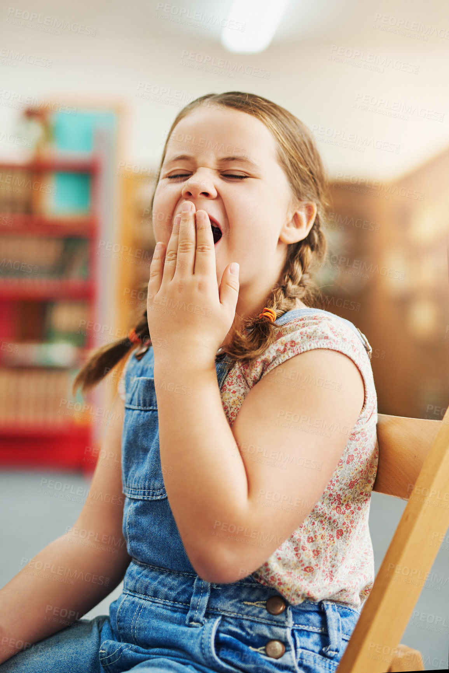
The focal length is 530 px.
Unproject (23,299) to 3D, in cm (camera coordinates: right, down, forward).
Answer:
(-126, -23, 332)

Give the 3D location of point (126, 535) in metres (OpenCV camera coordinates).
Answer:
(-0.13, 0.26, 0.69)

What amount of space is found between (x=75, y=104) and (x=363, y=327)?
2753mm

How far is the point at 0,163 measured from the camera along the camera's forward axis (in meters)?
3.33

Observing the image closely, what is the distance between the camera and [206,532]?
513 millimetres

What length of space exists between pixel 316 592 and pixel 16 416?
123 inches

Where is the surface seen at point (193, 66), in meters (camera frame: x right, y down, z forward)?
(-0.21, -1.84, 3.63)

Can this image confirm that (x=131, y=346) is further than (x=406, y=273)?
No

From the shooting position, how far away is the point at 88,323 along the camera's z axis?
3389 millimetres

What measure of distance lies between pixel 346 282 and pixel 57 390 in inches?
92.4

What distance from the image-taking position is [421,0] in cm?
241

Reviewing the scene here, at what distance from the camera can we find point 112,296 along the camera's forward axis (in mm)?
3396

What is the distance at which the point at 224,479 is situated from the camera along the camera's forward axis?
51 centimetres

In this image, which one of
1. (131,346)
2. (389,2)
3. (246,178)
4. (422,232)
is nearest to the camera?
(246,178)

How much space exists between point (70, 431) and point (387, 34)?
3095mm

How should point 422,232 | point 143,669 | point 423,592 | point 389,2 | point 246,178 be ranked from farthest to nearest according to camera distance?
point 422,232 → point 389,2 → point 423,592 → point 246,178 → point 143,669

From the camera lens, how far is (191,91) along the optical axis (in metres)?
3.73

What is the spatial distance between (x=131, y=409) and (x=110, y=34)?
345 cm

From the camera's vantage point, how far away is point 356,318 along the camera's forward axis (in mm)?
4402

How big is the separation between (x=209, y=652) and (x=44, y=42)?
13.3 ft

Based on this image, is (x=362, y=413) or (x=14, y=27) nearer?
(x=362, y=413)

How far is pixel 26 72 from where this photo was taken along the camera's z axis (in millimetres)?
3730

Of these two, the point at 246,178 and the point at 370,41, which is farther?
the point at 370,41
